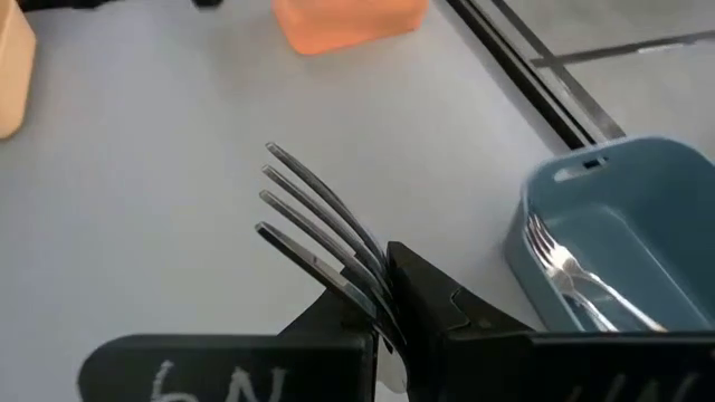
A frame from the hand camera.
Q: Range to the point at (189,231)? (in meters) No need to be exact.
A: It's roughly 0.30 m from the lens.
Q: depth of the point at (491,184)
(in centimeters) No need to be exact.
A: I'd estimate 33 cm.
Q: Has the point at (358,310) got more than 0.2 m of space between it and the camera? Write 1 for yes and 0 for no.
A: 0
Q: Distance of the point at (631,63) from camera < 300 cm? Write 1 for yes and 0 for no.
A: 1
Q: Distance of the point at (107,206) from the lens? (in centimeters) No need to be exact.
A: The camera is 31 cm from the point at (107,206).
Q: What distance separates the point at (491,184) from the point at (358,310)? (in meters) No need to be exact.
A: Roughly 0.30 m.
